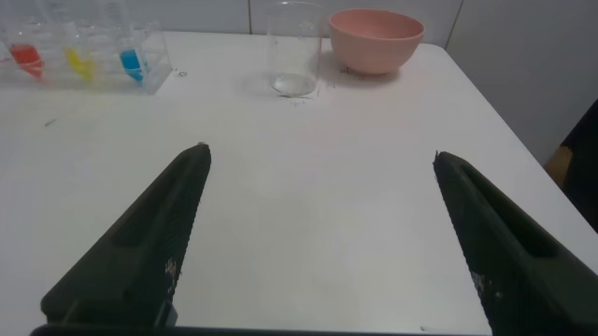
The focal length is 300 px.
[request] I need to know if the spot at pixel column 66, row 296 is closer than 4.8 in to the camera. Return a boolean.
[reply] True
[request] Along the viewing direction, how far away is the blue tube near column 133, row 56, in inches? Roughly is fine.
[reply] About 16 in
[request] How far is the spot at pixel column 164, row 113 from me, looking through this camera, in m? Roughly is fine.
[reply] About 0.39 m
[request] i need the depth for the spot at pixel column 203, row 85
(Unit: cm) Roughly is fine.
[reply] About 45 cm
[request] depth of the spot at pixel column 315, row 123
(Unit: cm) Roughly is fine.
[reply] About 39 cm
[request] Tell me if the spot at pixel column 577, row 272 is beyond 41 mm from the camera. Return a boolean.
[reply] True
